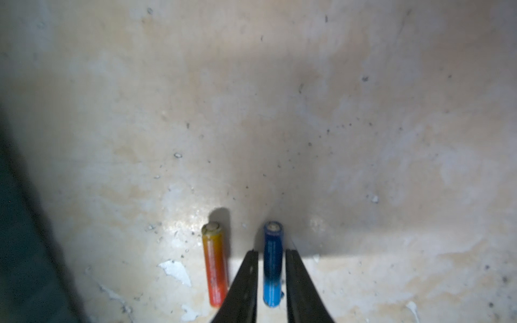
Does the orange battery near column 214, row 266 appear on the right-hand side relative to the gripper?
no
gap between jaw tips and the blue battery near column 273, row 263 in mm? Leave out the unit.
7
